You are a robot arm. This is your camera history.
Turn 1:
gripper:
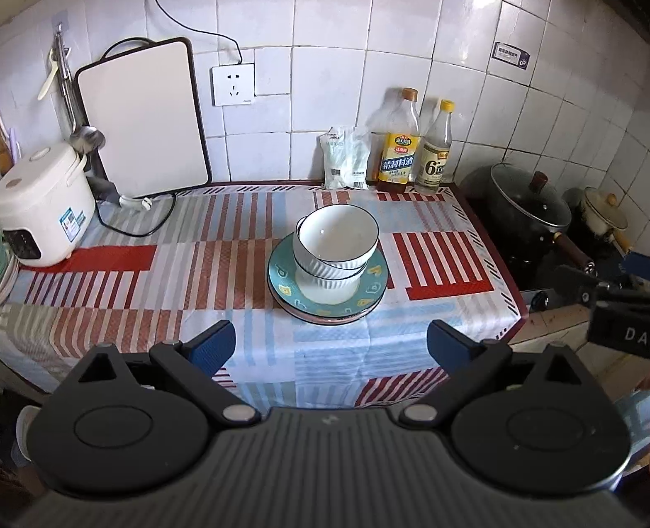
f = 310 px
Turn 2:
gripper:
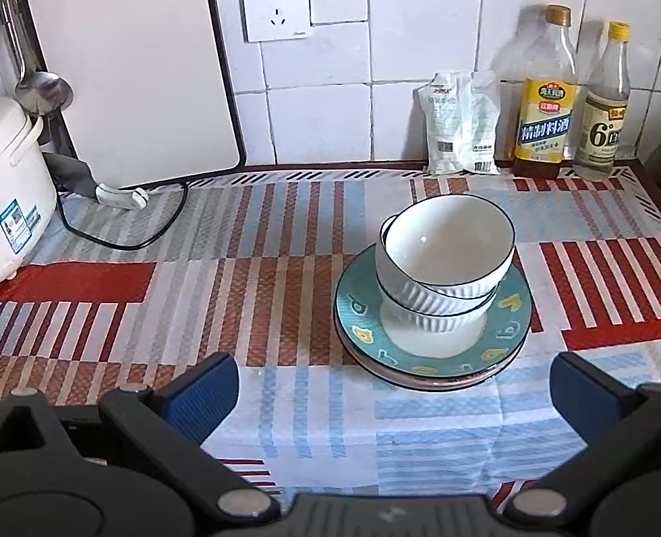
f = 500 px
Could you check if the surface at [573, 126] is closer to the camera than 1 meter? yes
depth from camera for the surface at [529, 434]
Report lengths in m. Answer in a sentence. From the look of it, the surface at [529, 434] is 0.446 meters from the camera.
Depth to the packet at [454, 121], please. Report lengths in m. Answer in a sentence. The packet at [454, 121] has a depth from the camera of 0.670 meters.
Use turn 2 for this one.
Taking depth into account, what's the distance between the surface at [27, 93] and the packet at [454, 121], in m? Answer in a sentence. The vector from the surface at [27, 93] to the packet at [454, 121] has a length of 0.633 meters.
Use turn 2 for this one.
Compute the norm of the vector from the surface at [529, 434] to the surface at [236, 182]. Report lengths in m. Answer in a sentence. The segment joining the surface at [529, 434] and the surface at [236, 182] has a length of 0.529 meters.
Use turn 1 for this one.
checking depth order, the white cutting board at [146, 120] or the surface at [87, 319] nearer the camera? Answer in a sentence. Comparing the white cutting board at [146, 120] with the surface at [87, 319], the nearer to the camera is the surface at [87, 319].
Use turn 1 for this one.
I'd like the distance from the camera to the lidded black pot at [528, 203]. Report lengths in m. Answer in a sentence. Measured from the camera, the lidded black pot at [528, 203] is 0.585 meters away.
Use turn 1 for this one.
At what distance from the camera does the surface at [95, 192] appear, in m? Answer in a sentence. From the lens, the surface at [95, 192] is about 0.610 meters away.
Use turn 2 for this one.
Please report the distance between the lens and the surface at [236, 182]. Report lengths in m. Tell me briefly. The surface at [236, 182] is at a depth of 0.732 meters.
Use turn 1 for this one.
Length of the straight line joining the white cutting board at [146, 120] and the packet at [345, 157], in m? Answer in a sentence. A straight line from the white cutting board at [146, 120] to the packet at [345, 157] would be 0.462 meters long.
